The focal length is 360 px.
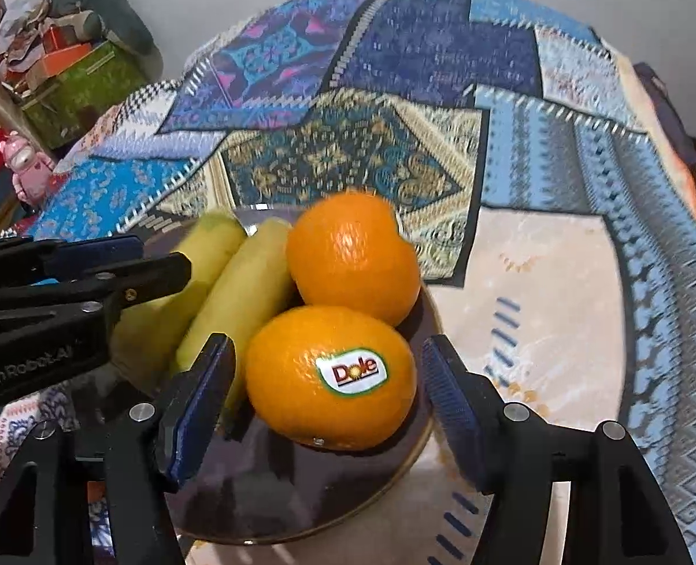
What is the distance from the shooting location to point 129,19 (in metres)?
0.94

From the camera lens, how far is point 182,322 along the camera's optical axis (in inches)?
6.08

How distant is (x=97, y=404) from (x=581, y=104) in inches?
17.35

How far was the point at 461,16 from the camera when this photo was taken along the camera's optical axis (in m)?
0.34

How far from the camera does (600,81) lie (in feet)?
0.89

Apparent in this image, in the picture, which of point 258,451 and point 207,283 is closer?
point 258,451

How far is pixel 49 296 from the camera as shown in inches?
3.26

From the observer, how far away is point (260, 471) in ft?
0.45

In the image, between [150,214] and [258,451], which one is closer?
[258,451]

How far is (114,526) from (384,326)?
99 millimetres

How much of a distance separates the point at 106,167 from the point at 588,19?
1472 mm

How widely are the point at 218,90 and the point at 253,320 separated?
0.34 m

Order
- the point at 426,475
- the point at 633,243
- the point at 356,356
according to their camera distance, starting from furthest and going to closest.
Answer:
the point at 633,243 > the point at 426,475 > the point at 356,356

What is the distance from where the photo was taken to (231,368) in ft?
0.35

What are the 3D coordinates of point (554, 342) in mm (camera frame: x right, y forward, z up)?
(100, 150, -30)

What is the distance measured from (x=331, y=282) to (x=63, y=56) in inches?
60.10

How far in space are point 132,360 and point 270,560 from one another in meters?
0.11

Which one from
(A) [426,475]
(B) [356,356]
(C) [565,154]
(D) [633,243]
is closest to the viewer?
(B) [356,356]

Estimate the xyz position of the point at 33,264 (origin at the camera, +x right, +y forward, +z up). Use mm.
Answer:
(-146, 118, 5)

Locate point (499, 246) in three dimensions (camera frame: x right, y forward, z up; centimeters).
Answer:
(8.9, 19.6, 2.0)

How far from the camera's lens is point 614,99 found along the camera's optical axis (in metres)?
0.27

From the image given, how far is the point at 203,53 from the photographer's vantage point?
19.49 inches

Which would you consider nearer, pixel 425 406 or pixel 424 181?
pixel 425 406
